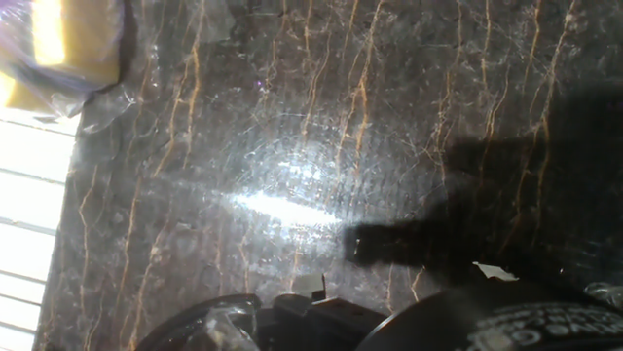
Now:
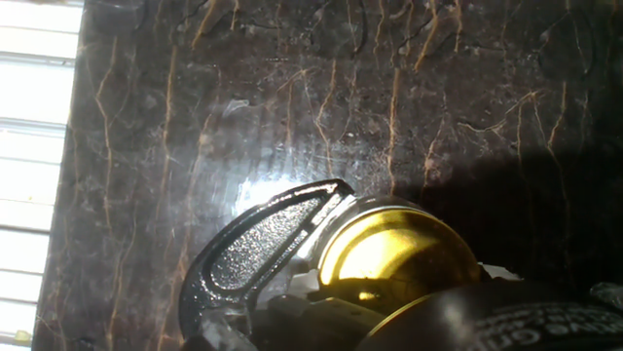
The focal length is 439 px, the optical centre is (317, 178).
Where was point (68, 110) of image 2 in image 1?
[60, 216]
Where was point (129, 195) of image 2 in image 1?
[98, 286]
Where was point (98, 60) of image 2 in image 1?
[83, 182]
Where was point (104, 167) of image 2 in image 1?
[82, 263]
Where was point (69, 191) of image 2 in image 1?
[57, 278]
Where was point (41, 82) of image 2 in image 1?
[41, 194]
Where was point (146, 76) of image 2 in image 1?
[117, 198]
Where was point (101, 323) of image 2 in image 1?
out of view
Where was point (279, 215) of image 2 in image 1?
hidden
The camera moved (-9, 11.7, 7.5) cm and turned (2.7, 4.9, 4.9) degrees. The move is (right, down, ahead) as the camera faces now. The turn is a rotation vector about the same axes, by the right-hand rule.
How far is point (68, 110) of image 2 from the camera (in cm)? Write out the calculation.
In image 1: (60, 216)
Lens distortion: small
Corrected for the turn = (60, 216) rotated by (-2.7, -4.9, -4.9) degrees = (10, 265)
Parallax in y = 265 - 110 = 155 px
Pixels from centre = 265 - 178 = 87 px
Depth = (focal length × move down - pixels from centre × move ahead) / parallax = (439 × 11.7 - 87 × 7.5) / 155 = (5136.3 - 652.5) / 155 = 4483.8 / 155 = 28.9 cm
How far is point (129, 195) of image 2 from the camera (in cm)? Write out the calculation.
In image 1: (98, 286)
Lens distortion: small
Corrected for the turn = (98, 286) rotated by (-2.7, -4.9, -4.9) degrees = (57, 335)
Parallax in y = 335 - 195 = 140 px
Pixels from centre = 335 - 178 = 157 px
Depth = (focal length × move down - pixels from centre × move ahead) / parallax = (439 × 11.7 - 157 × 7.5) / 140 = (5136.3 - 1177.5) / 140 = 3958.8 / 140 = 28.3 cm
